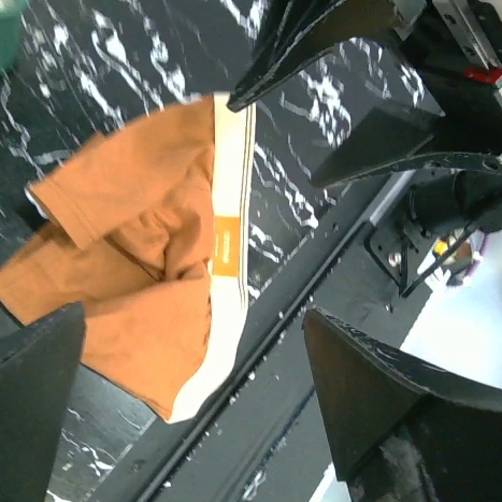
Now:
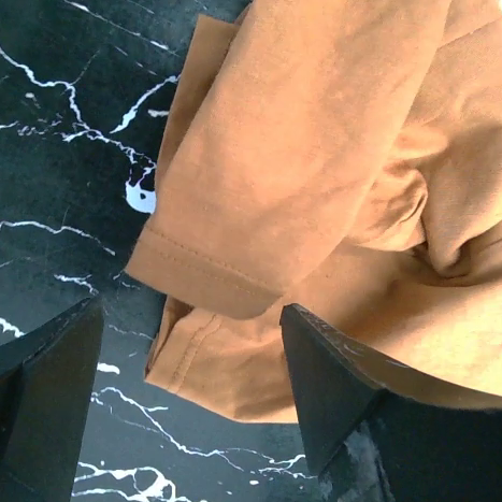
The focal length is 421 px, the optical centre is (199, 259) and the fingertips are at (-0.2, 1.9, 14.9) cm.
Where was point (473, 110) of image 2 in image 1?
[190, 208]
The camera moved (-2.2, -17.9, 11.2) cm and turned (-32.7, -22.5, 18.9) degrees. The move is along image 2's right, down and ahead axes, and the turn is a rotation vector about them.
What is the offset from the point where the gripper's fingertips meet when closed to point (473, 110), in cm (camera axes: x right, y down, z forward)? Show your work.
In image 1: (190, 208)
Lens distortion: small
With the camera's turn undone = (190, 208) rotated by (32.7, 22.5, -18.9) degrees = (314, -130)
Shift in y = -130 − 110 = -240 px
Pixels from centre = -130 − 259 = -389 px
Depth = (focal length × move down − pixels from centre × move ahead) ÷ shift = (421 × (-17.9) − (-389) × 11.2) ÷ (-240) = (-7535.9 − (-4356.8)) ÷ (-240) = -3179.1 ÷ (-240) = 13.2 cm
Right of the camera ≈ 8.7 cm
Down from the camera ≈ -4.8 cm
Offset = (right, down, depth) − fingertips = (8.7, -4.8, 13.2) − (-0.2, 1.9, 14.9) = (8.9, -6.7, -1.7) cm
Would closing now pinch that exact spot? no
